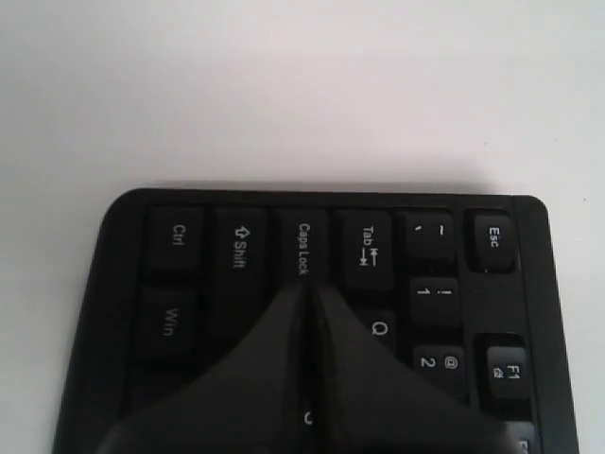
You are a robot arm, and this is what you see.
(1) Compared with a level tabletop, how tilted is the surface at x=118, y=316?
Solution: ~6 degrees
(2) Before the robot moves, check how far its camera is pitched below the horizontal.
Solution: ~76 degrees
